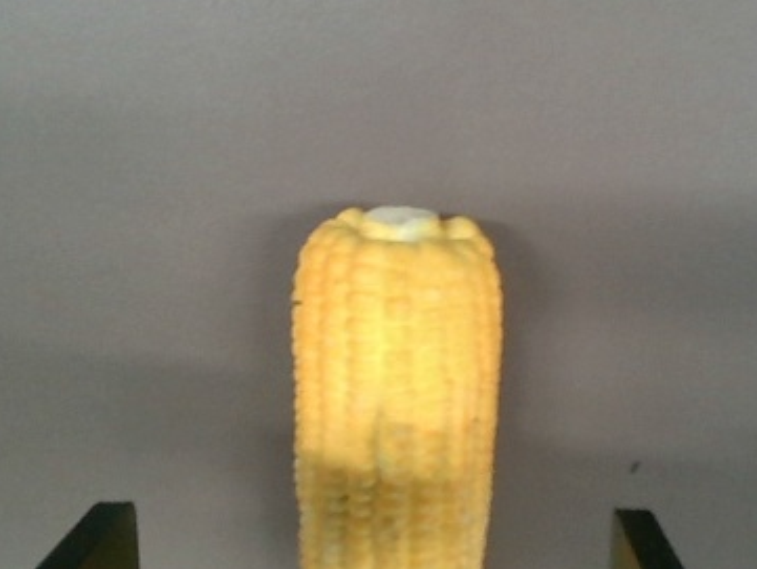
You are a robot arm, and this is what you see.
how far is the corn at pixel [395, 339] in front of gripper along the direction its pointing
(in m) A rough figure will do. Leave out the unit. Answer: 0.02
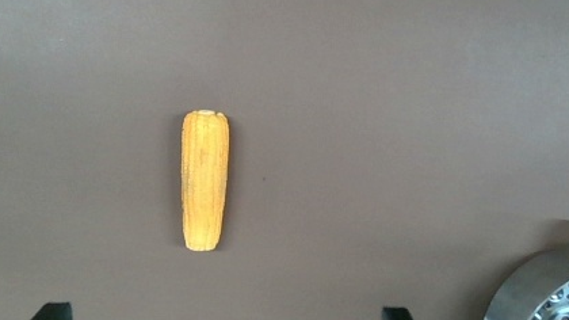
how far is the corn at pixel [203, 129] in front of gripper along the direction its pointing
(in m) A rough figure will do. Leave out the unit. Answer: 0.40
